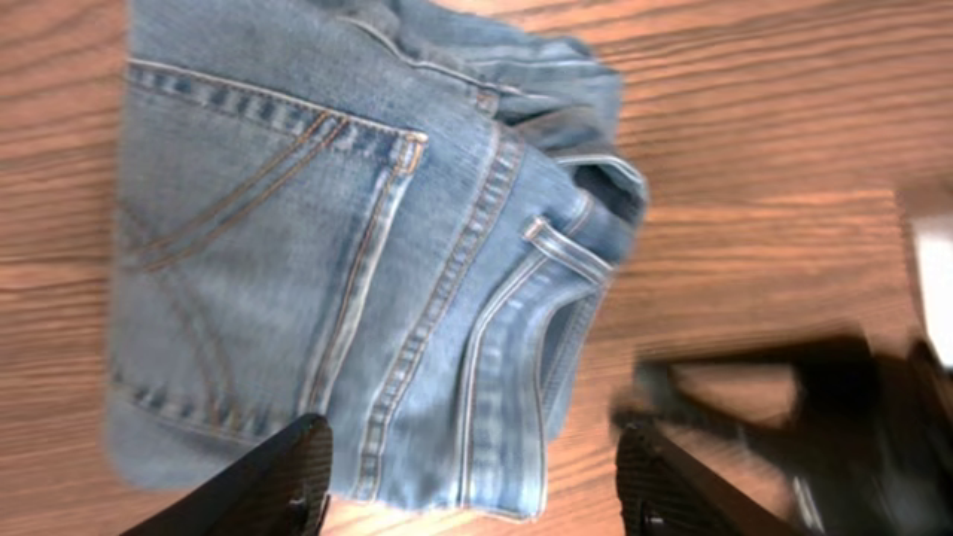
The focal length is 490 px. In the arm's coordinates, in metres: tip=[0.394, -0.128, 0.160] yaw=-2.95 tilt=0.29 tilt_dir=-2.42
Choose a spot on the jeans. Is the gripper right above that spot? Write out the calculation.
Jeans: at (381, 194)
Spot straight below the gripper: (397, 244)
Error right in the image ≈ -0.006 m
Error up in the image ≈ 0.025 m
Image right, in the arm's axes = (cos(yaw), sin(yaw)) = (cos(-2.95), sin(-2.95)) = (-0.982, -0.190)
Image up, in the arm's axes = (-sin(yaw), cos(yaw)) = (0.190, -0.982)
Move = error right · image right + error up · image up = -0.006 · (-0.982, -0.190) + 0.025 · (0.190, -0.982) = (0.011, -0.023) m
Target = tip + move = (0.394, -0.128) + (0.011, -0.023) = (0.405, -0.151) m
Distance to move = √(0.011² + (-0.023)²) = 0.025 m
Lined up (within 0.02 m)? 0.025 ≥ 0.02, so no
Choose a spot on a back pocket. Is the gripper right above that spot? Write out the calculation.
Back pocket: at (265, 177)
Spot straight below the gripper: (397, 244)
Error right in the image ≈ -0.058 m
Error up in the image ≈ 0.033 m
Image right, in the arm's axes = (cos(yaw), sin(yaw)) = (cos(-2.95), sin(-2.95)) = (-0.982, -0.190)
Image up, in the arm's axes = (-sin(yaw), cos(yaw)) = (0.190, -0.982)
Move = error right · image right + error up · image up = -0.058 · (-0.982, -0.190) + 0.033 · (0.190, -0.982) = (0.063, -0.021) m
Target = tip + move = (0.394, -0.128) + (0.063, -0.021) = (0.457, -0.149) m
Distance to move = √(0.063² + (-0.021)²) = 0.066 m
Lined up (within 0.02 m)? 0.066 ≥ 0.02, so no
